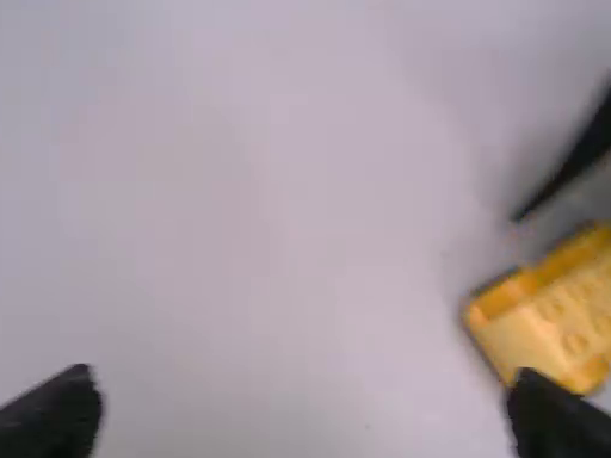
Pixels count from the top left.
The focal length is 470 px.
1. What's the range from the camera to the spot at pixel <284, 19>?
300mm
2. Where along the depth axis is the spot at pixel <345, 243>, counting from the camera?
246mm
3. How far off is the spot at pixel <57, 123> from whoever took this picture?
272mm
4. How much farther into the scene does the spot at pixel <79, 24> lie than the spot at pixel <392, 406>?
81mm
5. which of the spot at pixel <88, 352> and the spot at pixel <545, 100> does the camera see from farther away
the spot at pixel <545, 100>
